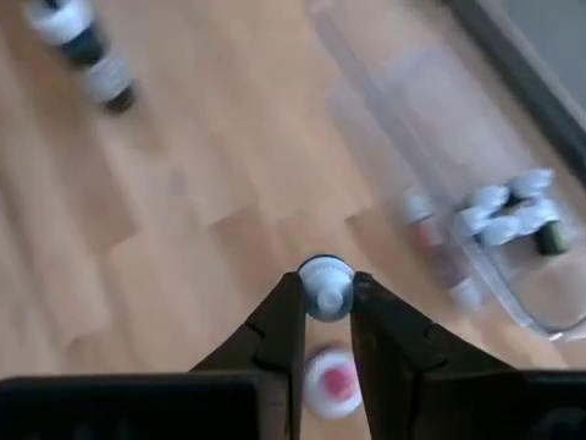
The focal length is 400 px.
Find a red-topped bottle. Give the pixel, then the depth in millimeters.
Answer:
(331,379), 262 millimeters

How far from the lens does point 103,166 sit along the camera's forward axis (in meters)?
0.303

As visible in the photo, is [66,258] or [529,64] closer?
[66,258]

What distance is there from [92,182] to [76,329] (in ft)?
0.356

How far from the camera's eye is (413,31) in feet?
1.147

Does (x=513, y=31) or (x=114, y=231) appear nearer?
(x=114, y=231)

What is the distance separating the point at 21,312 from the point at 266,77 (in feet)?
0.840

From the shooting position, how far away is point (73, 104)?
31.8 centimetres

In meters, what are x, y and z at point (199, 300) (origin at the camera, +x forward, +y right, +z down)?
(0.278, -0.066, 0.056)

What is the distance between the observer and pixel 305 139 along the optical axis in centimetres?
31.6

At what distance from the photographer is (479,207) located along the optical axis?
0.273m

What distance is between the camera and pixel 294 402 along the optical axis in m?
0.070

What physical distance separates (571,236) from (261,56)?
0.286 m

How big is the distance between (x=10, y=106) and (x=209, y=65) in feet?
0.539

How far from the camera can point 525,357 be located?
27.4 cm

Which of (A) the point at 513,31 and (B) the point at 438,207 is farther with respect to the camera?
(A) the point at 513,31

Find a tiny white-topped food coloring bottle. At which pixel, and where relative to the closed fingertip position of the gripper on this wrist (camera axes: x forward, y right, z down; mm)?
[324,275], offset (-6, -1, -4)

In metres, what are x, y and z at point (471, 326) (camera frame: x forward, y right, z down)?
(0.278, 0.126, 0.075)

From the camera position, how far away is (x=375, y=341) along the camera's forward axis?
7.8 cm
